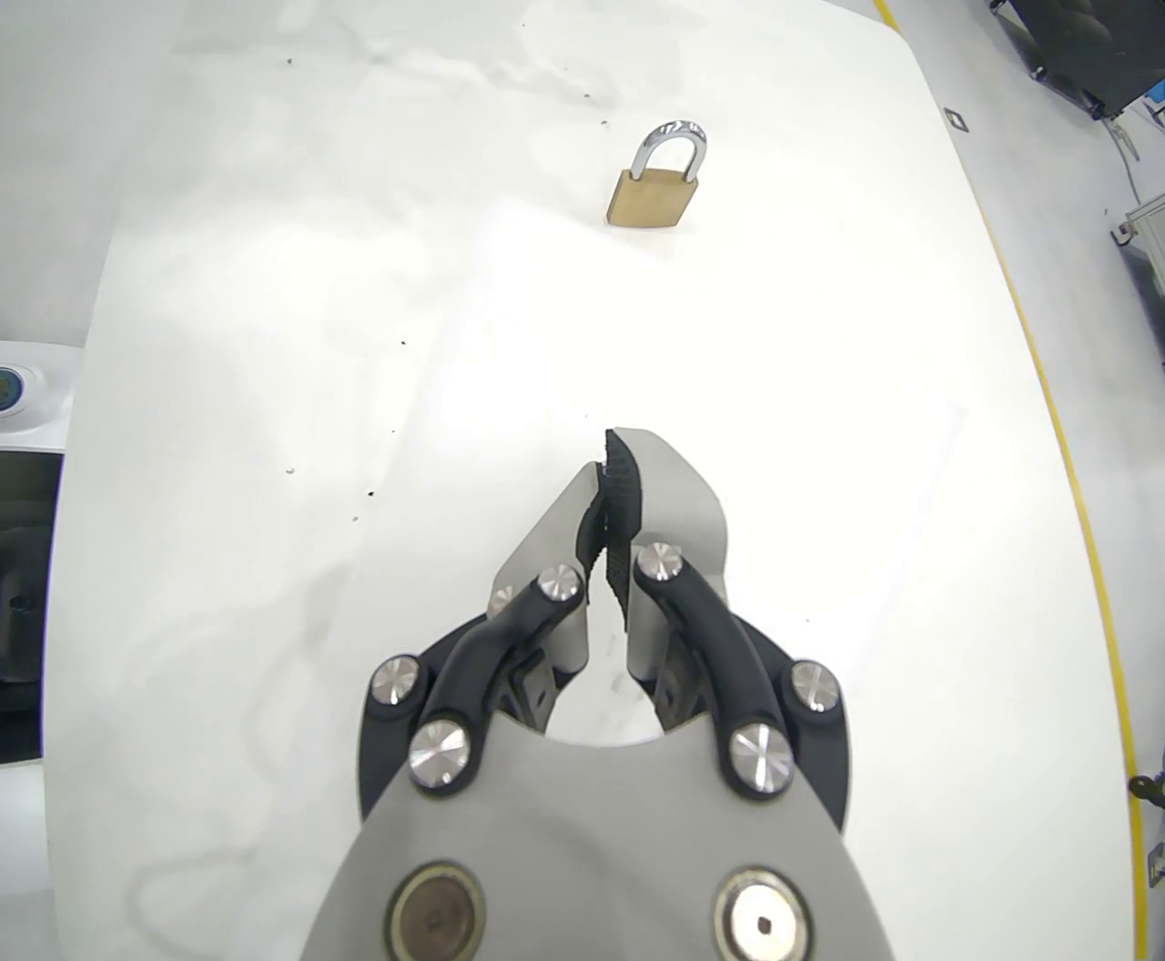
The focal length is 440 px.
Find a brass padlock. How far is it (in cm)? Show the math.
Location: (649, 198)
Endpoints: (635, 227), (688, 121)
Apparent span = √((688 - 635)² + (227 - 121)²) = 119 px
Actual span ≈ 6.0 cm
Depth = focal length · actual span / apparent span = 440 · 6.0 / 119 = 22.2 cm
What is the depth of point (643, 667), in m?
0.092
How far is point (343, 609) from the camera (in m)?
0.172
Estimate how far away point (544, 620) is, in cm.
7.9
